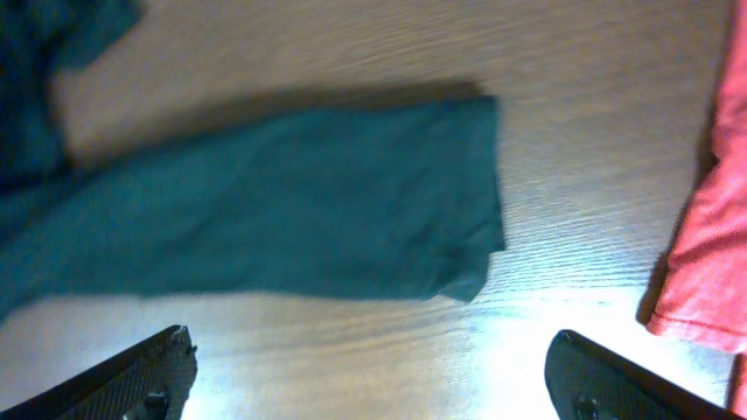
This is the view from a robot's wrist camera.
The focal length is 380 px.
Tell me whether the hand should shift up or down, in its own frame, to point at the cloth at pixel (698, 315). down
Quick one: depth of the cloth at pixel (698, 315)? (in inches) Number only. 10.0
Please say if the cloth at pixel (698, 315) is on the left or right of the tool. right
